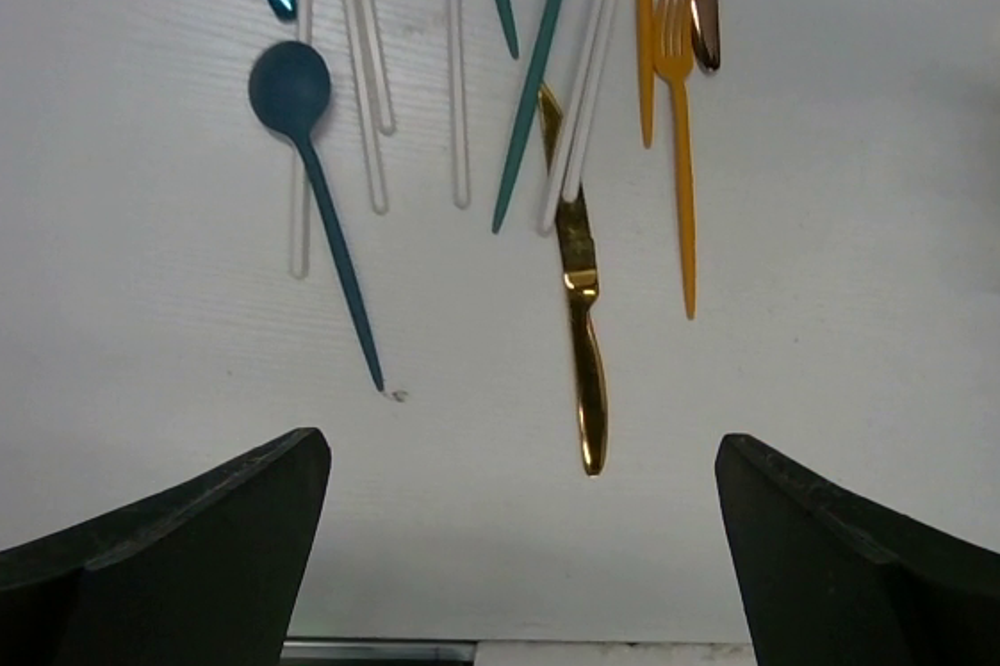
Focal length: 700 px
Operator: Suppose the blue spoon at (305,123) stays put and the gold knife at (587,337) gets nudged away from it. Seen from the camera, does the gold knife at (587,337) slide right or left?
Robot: right
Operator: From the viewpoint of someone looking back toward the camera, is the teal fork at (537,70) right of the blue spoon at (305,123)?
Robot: no
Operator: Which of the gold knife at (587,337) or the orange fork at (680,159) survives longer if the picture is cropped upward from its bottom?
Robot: the orange fork
